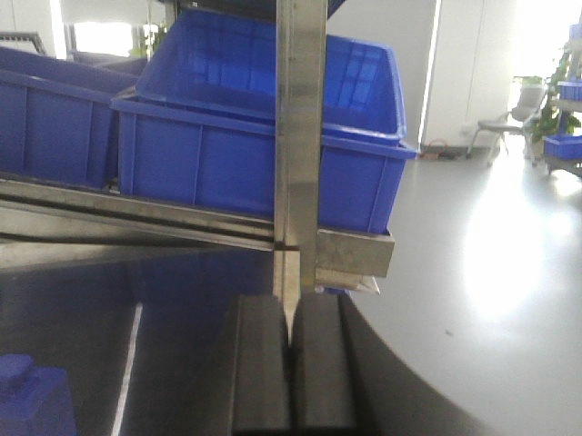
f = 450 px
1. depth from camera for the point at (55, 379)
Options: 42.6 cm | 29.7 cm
29.7 cm
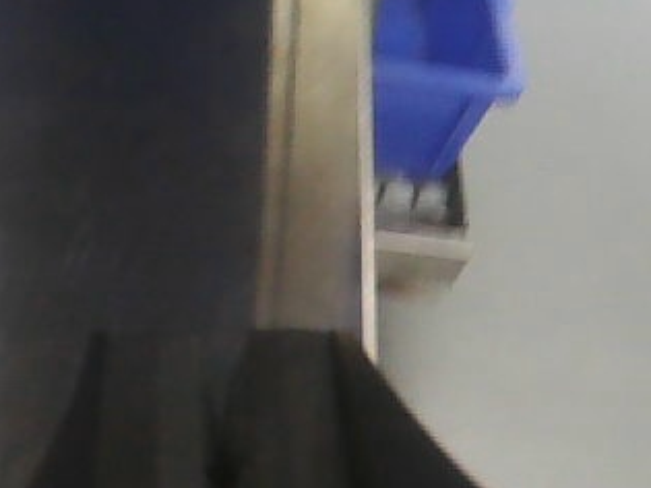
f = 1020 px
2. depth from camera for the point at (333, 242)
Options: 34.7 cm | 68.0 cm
34.7 cm
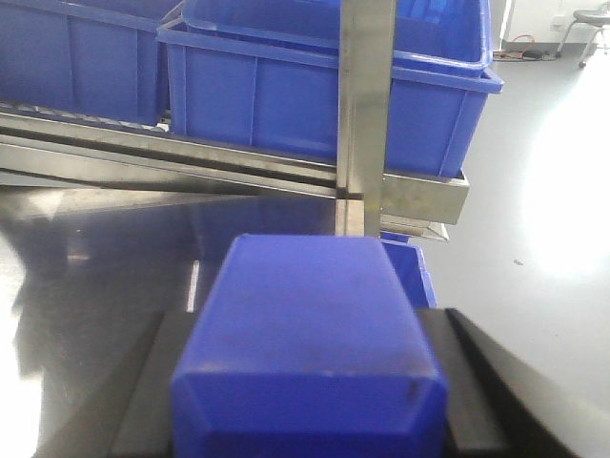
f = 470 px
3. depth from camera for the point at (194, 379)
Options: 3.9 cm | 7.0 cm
7.0 cm
